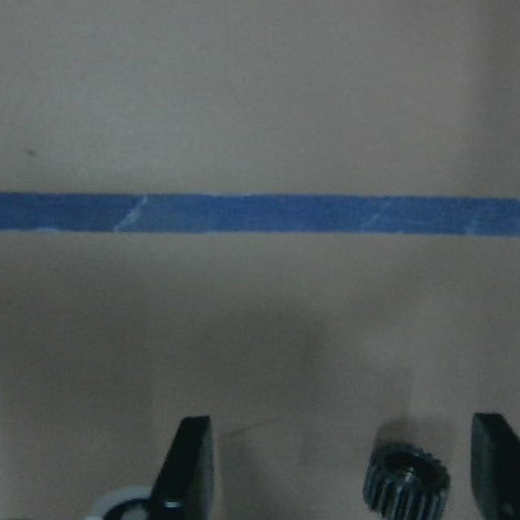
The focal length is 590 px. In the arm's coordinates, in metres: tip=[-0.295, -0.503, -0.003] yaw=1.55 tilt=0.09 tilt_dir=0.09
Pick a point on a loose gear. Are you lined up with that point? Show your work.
Loose gear: pixel (404, 488)
Where the gripper would land: (338, 430)
Offset right in the image ~ 0.015 m
Offset up in the image ~ -0.009 m
Image right, in the arm's axes = (cos(yaw), sin(yaw)) = (cos(1.55), sin(1.55)) = (0.021, 1.000)
Image up, in the arm's axes = (-sin(yaw), cos(yaw)) = (-1.000, 0.021)
Move = offset right * image right + offset up * image up = 0.015 * (0.021, 1.000) + (-0.009) * (-1.000, 0.021) = (0.009, 0.015) m
New position = tip + move = (-0.295, -0.503) + (0.009, 0.015) = (-0.286, -0.488) m
Distance to move = sqrt(0.009**2 + 0.015**2) = 0.017 m
Lined up (within 0.02 m)? 0.017 < 0.02, so yes
